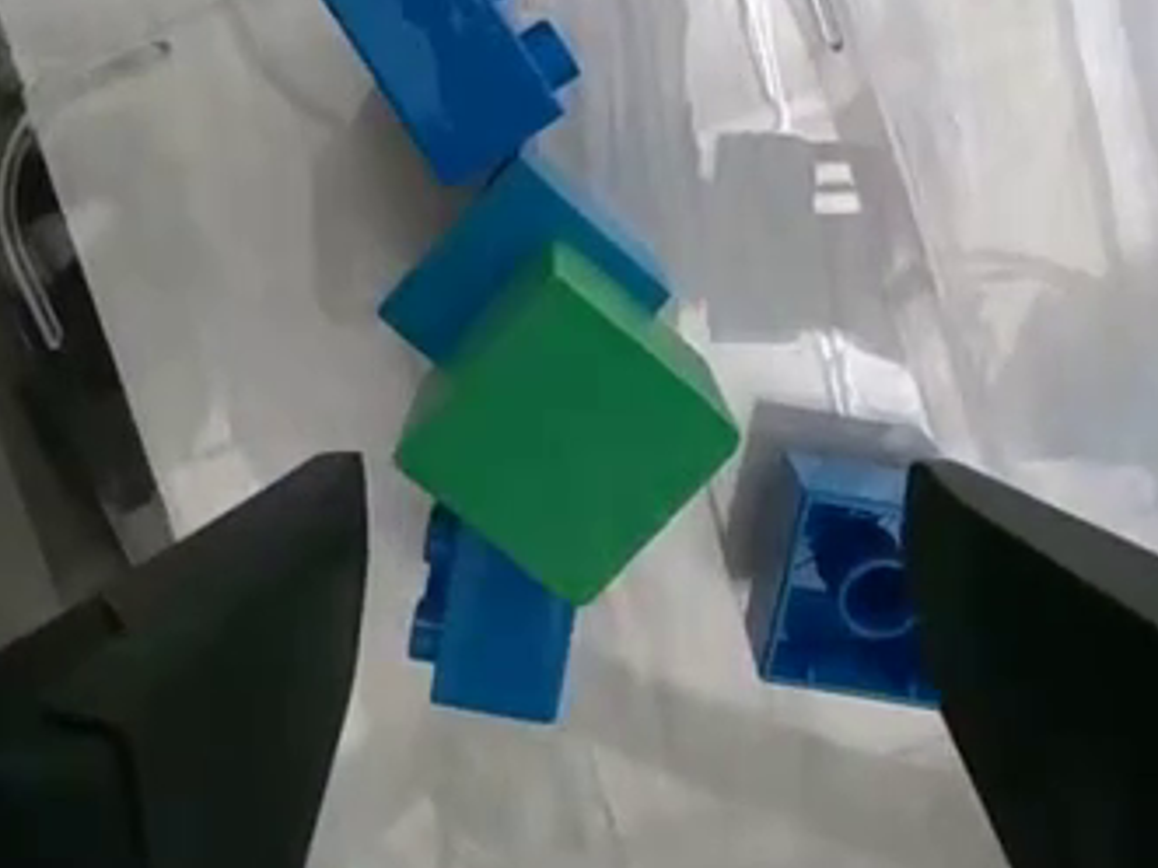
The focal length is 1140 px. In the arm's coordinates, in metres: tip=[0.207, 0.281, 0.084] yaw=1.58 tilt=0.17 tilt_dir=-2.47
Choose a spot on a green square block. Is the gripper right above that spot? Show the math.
Green square block: pixel (568, 435)
Going straight down, the gripper lands at: (660, 396)
Offset right in the image ≈ -0.011 m
Offset up in the image ≈ -0.006 m
Image right, in the arm's axes = (cos(yaw), sin(yaw)) = (cos(1.58), sin(1.58)) = (-0.009, 1.000)
Image up, in the arm's axes = (-sin(yaw), cos(yaw)) = (-1.000, -0.009)
Move = offset right × image right + offset up × image up = -0.011 × (-0.009, 1.000) + (-0.006) × (-1.000, -0.009) = (0.006, -0.011) m
New position = tip + move = (0.207, 0.281) + (0.006, -0.011) = (0.213, 0.270) m
Distance to move = √(0.006² + (-0.011)²) = 0.013 m
Lined up (within 0.02 m)? 0.013 < 0.02, so yes
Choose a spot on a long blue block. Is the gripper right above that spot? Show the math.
Long blue block: pixel (491, 624)
Going straight down, the gripper lands at: (660, 396)
Offset right in the image ≈ -0.024 m
Offset up in the image ≈ -0.045 m
Image right, in the arm's axes = (cos(yaw), sin(yaw)) = (cos(1.58), sin(1.58)) = (-0.009, 1.000)
Image up, in the arm's axes = (-sin(yaw), cos(yaw)) = (-1.000, -0.009)
Move = offset right × image right + offset up × image up = -0.024 × (-0.009, 1.000) + (-0.045) × (-1.000, -0.009) = (0.045, -0.024) m
New position = tip + move = (0.207, 0.281) + (0.045, -0.024) = (0.252, 0.257) m
Distance to move = √(0.045² + (-0.024)²) = 0.051 m
Lined up (within 0.02 m)? 0.051 ≥ 0.02, so no
